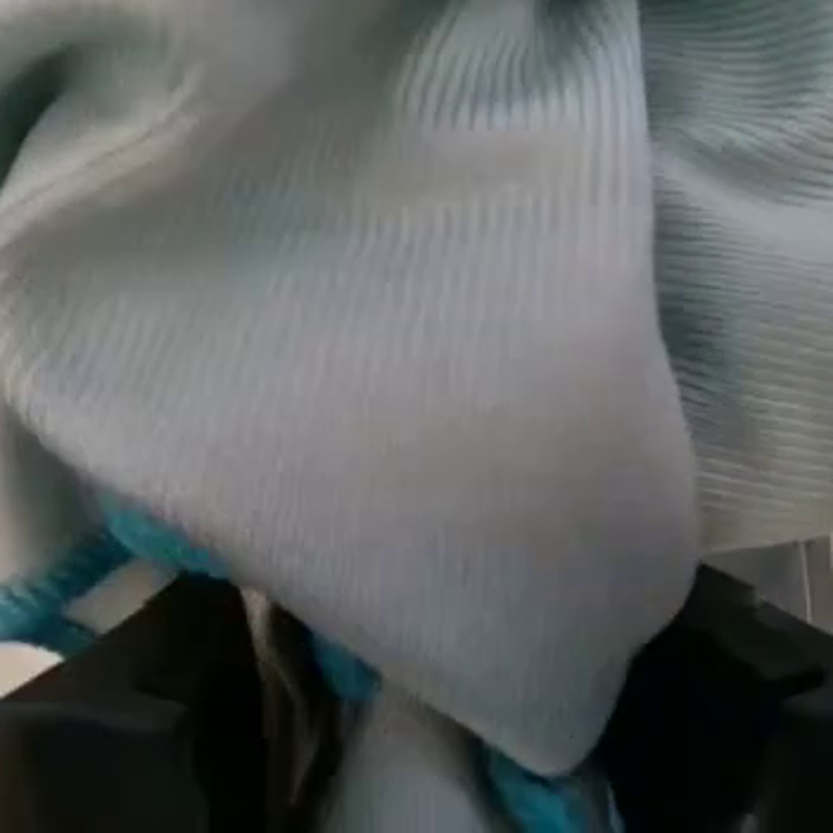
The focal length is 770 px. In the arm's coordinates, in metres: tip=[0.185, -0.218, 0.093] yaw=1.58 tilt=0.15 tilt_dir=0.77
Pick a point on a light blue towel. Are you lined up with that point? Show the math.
Light blue towel: pixel (366, 335)
Going straight down, the gripper lands at: (419, 550)
Error right in the image ≈ -0.011 m
Error up in the image ≈ 0.043 m
Image right, in the arm's axes = (cos(yaw), sin(yaw)) = (cos(1.58), sin(1.58)) = (-0.009, 1.000)
Image up, in the arm's axes = (-sin(yaw), cos(yaw)) = (-1.000, -0.009)
Move = error right × image right + error up × image up = -0.011 × (-0.009, 1.000) + 0.043 × (-1.000, -0.009) = (-0.043, -0.011) m
Target = tip + move = (0.185, -0.218) + (-0.043, -0.011) = (0.142, -0.229) m
Length of the move = √((-0.043)² + (-0.011)²) = 0.044 m
Lined up (within 0.02 m)? 0.044 ≥ 0.02, so no
